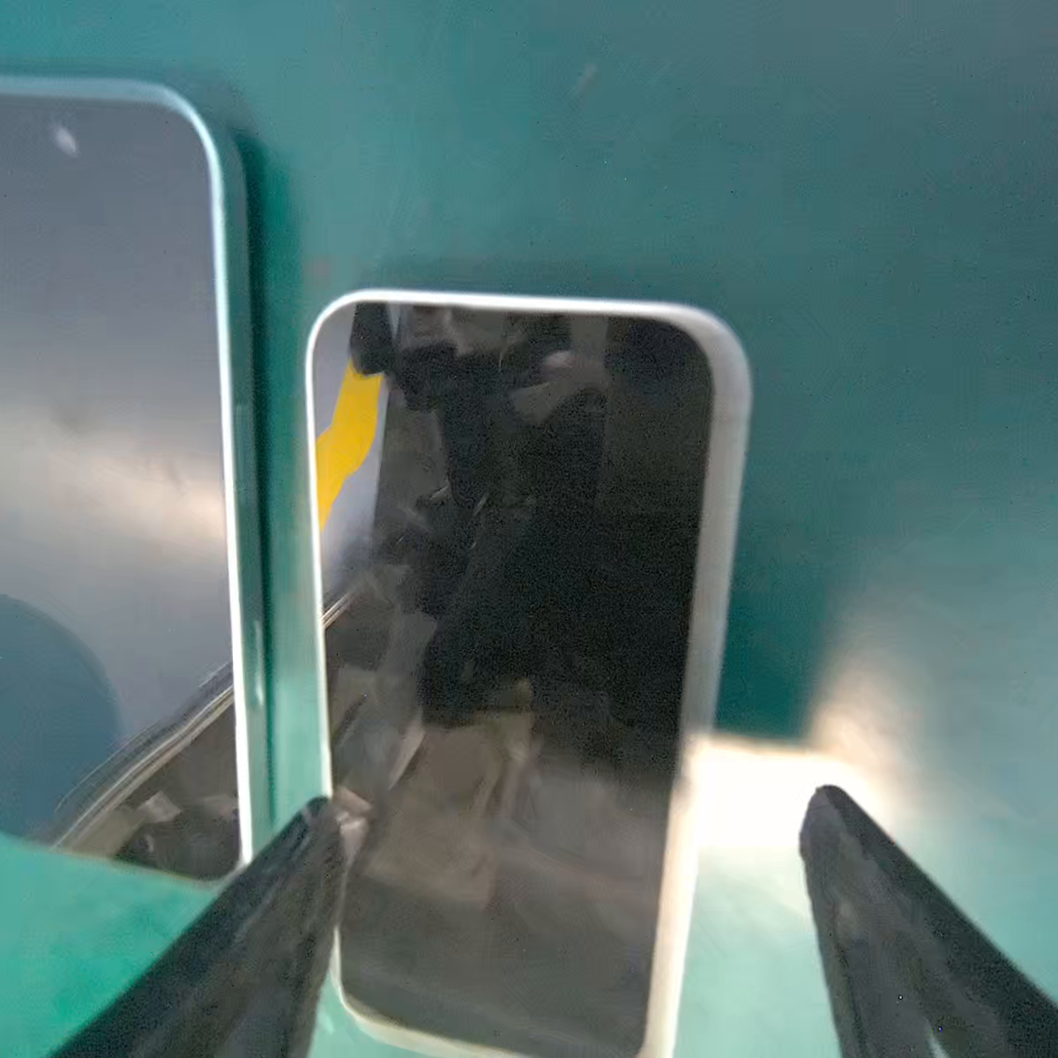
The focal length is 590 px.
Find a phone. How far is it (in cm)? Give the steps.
Pixel: (60, 196)
Edge pixels: (51, 80), (87, 851)
Size in the image = sqrt((87 - 51)^2 + (851 - 80)^2) = 772 px
Real size ≈ 15.4 cm
Distance = focal length * real size / size in the image = 590 * 15.4 / 772 = 11.8 cm
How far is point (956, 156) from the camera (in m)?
0.09
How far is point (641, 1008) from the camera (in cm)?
12.2
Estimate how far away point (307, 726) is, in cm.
13.0
